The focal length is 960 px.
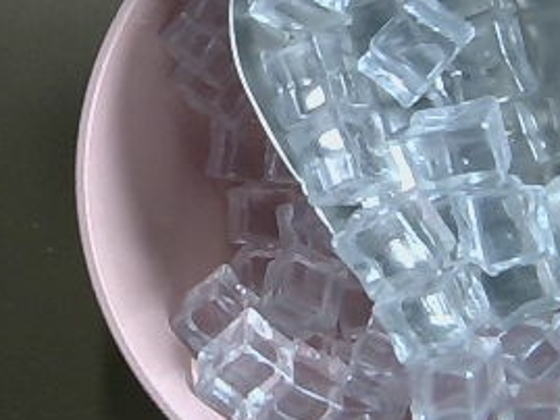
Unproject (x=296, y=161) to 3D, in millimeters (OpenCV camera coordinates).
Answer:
(5, -14, 271)

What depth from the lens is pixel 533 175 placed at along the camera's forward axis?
10.87 inches

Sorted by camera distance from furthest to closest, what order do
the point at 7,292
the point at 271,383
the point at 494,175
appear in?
1. the point at 7,292
2. the point at 271,383
3. the point at 494,175

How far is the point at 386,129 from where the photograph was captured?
273 millimetres

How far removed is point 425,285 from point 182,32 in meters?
0.108

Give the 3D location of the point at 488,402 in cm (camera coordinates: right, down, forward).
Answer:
(5.8, 5.4, 27.9)

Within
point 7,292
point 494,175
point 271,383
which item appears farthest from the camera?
point 7,292

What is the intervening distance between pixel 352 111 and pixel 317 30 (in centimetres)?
2.5

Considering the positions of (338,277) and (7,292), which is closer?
(338,277)

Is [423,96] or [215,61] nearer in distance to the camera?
[423,96]

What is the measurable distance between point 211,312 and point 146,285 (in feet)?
0.075

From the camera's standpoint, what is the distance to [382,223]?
0.892 ft

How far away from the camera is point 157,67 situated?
0.982 feet

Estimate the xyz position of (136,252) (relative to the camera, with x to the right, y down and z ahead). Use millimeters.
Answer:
(-44, 13, 291)

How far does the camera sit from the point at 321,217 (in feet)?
0.906

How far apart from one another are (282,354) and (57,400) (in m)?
0.102

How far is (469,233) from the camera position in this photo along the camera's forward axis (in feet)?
0.882

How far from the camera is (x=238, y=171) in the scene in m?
0.336

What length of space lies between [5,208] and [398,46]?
0.168m

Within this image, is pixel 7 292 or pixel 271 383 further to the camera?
pixel 7 292

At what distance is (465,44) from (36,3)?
177 millimetres

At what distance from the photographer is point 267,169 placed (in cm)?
33.0

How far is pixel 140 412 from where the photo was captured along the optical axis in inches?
13.81
